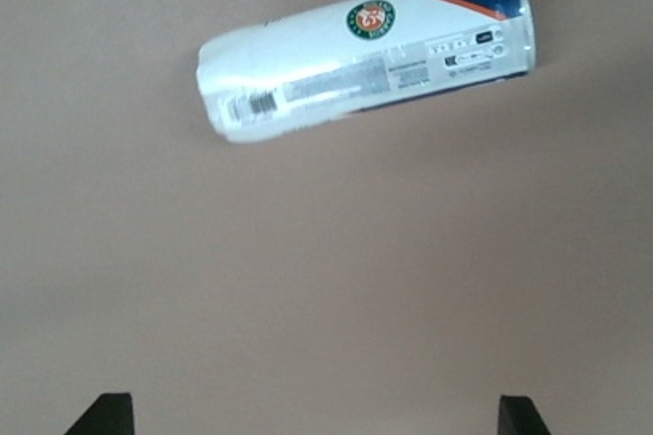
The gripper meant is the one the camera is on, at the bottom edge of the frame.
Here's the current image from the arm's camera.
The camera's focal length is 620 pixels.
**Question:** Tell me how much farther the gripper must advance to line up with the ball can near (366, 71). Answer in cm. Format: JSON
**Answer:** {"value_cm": 22.8}

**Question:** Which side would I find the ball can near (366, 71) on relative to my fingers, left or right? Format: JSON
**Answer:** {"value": "right"}

